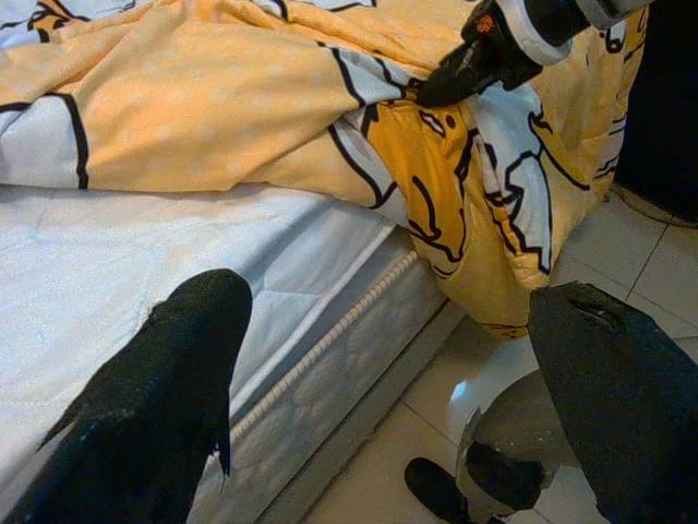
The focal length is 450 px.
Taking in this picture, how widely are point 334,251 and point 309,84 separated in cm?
12.2

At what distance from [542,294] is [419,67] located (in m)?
0.314

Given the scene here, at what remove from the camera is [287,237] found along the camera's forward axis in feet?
1.058

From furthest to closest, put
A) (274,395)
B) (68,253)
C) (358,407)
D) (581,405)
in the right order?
(358,407), (274,395), (68,253), (581,405)

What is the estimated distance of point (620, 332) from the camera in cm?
7.5

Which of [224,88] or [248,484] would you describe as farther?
[248,484]

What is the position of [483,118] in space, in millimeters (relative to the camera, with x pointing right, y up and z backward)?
(107, 118, -363)

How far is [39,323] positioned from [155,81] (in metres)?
0.178

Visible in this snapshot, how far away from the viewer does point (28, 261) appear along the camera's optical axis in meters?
0.294

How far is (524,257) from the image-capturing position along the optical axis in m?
0.422

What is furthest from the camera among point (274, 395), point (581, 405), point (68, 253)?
point (274, 395)

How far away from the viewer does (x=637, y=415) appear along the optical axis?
0.067 meters

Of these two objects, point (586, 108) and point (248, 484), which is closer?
point (248, 484)

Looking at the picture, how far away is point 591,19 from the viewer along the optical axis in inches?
10.08

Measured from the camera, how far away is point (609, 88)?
58.9 cm

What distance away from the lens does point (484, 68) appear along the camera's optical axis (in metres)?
0.306

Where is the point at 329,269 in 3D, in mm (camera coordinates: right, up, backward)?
(-18, -5, -348)

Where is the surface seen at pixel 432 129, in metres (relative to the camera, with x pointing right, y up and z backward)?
(0.065, 0.109, -0.361)

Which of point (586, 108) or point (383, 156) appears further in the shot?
point (586, 108)

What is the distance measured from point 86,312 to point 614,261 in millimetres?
1063

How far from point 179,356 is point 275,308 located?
0.258 metres

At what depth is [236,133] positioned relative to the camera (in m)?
0.300

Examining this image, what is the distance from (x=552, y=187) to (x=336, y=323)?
0.246m
